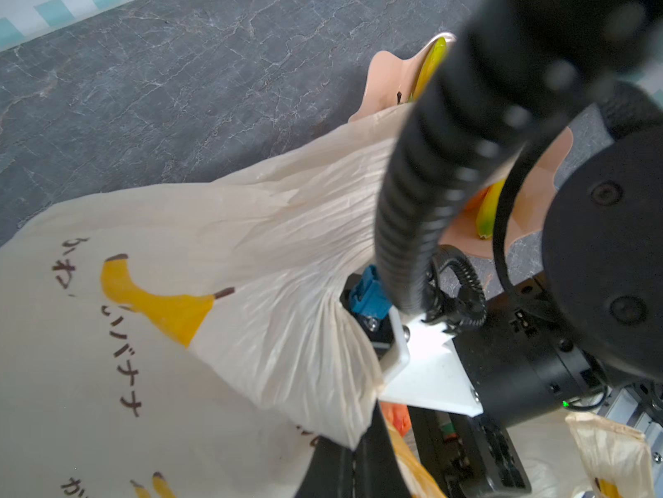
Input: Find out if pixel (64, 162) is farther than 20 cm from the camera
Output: Yep.
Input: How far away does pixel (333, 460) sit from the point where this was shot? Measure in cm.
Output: It's 6.5 cm away.
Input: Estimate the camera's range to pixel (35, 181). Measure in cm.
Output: Somewhere near 30.7 cm.
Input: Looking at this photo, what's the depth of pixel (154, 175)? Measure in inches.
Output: 12.5 in, roughly.
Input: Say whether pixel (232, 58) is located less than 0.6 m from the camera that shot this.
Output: Yep.
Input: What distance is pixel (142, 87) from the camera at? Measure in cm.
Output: It's roughly 34.4 cm from the lens.
